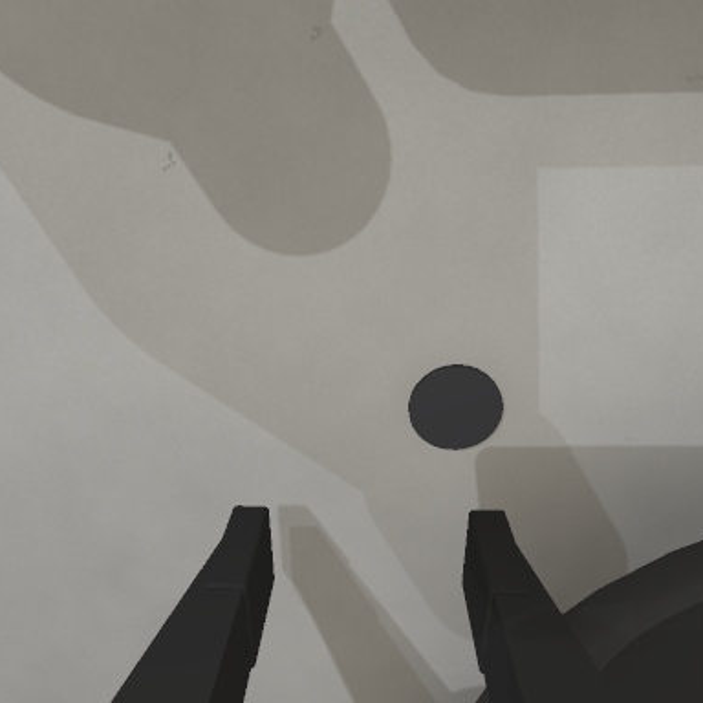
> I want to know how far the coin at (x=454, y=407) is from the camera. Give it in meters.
0.108 m.
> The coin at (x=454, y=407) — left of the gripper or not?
Nope.
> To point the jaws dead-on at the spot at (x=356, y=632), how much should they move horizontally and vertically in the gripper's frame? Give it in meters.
Left: 0.003 m and down: 0.042 m.
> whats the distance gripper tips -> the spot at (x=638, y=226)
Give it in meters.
0.083 m.
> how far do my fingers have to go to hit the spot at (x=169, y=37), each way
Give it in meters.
Left: 0.034 m, up: 0.096 m and forward: 0.013 m.
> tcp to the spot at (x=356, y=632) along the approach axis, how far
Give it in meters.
0.013 m.
